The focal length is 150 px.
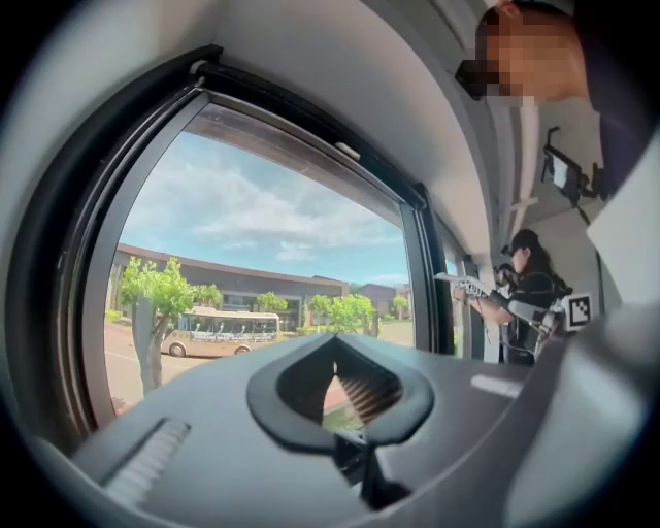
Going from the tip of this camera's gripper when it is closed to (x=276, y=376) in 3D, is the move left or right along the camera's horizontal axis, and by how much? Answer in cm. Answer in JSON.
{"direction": "left", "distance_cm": 3.1}

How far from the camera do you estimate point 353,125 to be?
1.265 ft

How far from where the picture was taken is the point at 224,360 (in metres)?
0.061

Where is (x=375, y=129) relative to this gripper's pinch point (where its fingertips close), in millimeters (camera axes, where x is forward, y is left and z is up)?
(282, -131, 461)

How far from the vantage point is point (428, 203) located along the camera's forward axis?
0.581 m

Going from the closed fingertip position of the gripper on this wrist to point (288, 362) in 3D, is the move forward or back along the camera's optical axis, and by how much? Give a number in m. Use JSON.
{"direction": "back", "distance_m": 0.044}

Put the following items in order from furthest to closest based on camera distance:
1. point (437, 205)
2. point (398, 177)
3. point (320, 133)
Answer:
point (437, 205) > point (398, 177) > point (320, 133)

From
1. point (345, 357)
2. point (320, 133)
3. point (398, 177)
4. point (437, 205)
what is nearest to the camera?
point (345, 357)

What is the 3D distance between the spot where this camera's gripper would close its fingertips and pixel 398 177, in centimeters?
50.4

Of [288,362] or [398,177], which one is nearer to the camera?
[288,362]

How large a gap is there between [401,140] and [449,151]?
19.0 centimetres

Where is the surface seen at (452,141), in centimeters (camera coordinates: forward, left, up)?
(37.6, -41.3, 40.7)

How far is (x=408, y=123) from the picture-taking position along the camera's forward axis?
0.354 meters

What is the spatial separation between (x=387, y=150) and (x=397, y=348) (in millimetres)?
600

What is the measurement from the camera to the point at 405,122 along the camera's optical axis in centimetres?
35.3

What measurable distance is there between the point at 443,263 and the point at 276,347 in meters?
0.629

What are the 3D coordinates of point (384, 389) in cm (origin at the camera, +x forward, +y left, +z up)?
(6.2, -2.6, -6.3)

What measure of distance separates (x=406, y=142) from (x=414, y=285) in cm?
50.8

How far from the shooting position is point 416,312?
0.521m

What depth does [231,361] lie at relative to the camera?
0.061 metres

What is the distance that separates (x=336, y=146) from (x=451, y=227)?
101.4 cm

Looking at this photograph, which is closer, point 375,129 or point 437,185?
point 375,129

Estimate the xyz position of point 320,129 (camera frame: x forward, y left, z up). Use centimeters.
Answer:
(28.9, 2.4, 29.4)

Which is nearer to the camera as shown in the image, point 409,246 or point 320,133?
point 320,133

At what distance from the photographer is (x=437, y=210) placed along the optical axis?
0.771 metres

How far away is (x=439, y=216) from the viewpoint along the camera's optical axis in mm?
816

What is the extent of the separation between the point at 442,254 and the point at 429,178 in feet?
1.078
